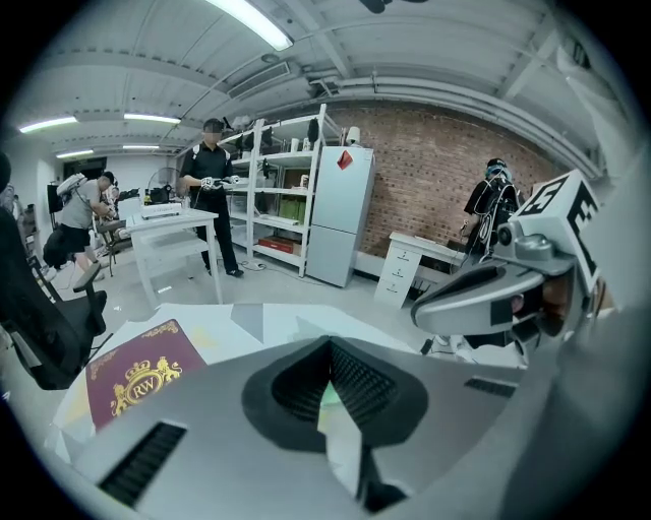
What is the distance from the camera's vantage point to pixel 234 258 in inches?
64.81

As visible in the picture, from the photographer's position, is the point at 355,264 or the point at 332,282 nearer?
the point at 332,282

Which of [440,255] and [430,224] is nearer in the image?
[440,255]

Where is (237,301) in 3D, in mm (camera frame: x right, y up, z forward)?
(-834, -384, 1307)

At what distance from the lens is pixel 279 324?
0.250m

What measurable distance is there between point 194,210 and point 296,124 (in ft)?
4.729

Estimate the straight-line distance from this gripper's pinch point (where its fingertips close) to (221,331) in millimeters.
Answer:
213

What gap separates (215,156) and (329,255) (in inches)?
62.42

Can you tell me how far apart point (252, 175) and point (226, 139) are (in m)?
1.048

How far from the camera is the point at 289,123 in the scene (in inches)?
54.50

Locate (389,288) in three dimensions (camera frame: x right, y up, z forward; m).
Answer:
(0.700, -0.313, 1.602)

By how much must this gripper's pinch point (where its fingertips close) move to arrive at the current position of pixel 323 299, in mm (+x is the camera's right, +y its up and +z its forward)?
(-26, -353, 1471)

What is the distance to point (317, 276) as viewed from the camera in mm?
1847

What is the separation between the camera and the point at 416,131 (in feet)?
4.538

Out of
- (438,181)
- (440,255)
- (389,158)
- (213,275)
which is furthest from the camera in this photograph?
(389,158)

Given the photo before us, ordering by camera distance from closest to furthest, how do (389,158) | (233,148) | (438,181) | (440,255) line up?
(440,255) < (438,181) < (389,158) < (233,148)

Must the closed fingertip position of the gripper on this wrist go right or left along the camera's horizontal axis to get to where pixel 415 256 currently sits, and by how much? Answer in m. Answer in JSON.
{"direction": "right", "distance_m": 0.876}

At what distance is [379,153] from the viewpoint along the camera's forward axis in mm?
1661

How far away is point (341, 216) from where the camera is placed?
1.515 metres

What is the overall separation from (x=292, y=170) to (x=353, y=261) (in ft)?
5.646

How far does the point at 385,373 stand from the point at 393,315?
5.406 feet

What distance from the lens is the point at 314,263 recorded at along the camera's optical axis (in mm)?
1807

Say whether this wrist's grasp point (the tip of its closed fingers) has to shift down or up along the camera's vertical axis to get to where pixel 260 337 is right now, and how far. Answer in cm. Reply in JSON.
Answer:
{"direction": "down", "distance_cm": 7.0}

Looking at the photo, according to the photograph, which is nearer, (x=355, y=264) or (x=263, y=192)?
(x=263, y=192)

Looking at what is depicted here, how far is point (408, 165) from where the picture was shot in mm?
1567

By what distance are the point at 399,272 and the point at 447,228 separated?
90.0cm

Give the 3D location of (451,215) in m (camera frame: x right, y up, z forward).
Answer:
(1.524, 0.548, 1.513)
